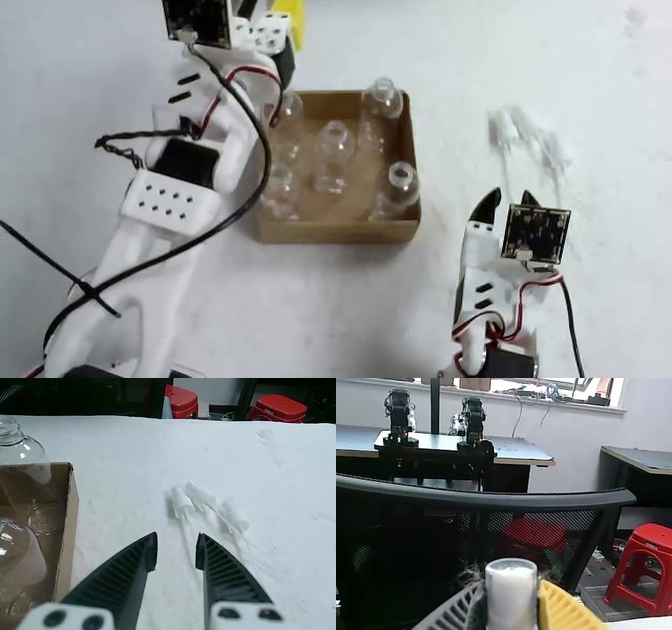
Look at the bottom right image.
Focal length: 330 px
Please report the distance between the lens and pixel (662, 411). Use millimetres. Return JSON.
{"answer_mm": 1936}
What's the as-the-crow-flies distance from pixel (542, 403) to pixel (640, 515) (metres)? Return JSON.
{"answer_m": 0.860}
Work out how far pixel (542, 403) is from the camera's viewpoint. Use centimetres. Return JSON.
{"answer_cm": 178.9}
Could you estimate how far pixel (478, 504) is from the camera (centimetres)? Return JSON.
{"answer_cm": 43.2}
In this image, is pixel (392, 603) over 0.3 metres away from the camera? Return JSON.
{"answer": true}
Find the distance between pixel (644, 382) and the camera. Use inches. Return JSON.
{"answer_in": 73.0}
